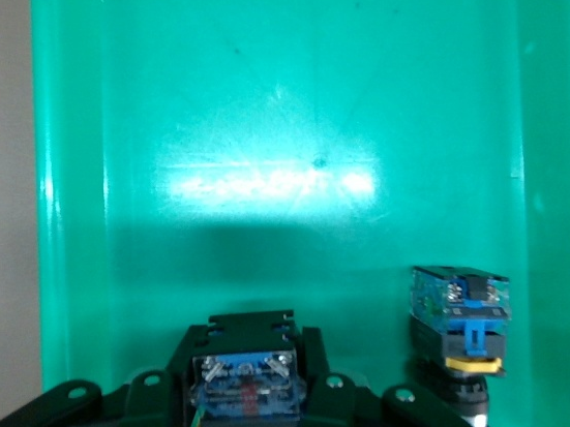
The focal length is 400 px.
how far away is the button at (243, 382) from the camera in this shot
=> It's about 12.3cm away.
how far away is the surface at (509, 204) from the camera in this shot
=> It's about 20.6cm away.
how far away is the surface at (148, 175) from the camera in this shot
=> It's about 19.5cm away.
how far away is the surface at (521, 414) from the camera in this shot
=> It's about 20.6cm away.
